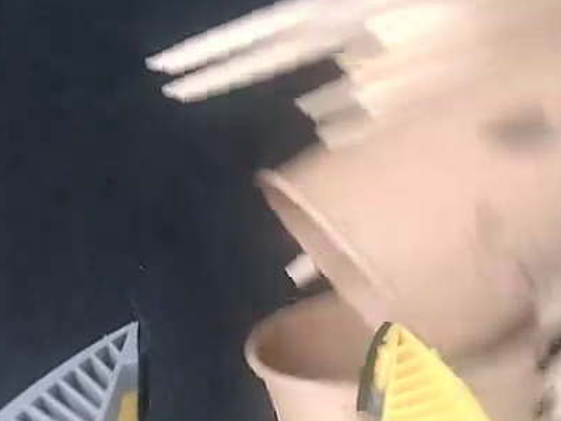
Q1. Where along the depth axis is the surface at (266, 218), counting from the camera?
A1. around 20.4 cm

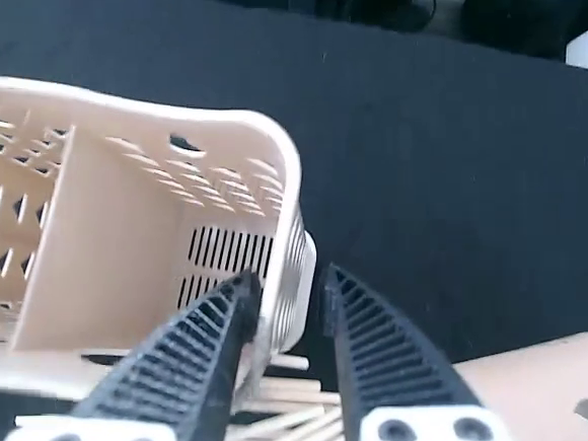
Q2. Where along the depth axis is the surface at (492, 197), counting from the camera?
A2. around 29.4 cm

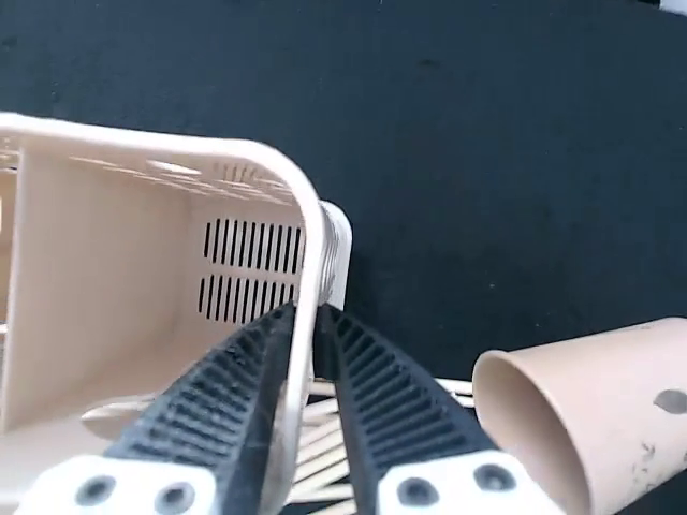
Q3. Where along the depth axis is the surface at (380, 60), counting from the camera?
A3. around 31.1 cm

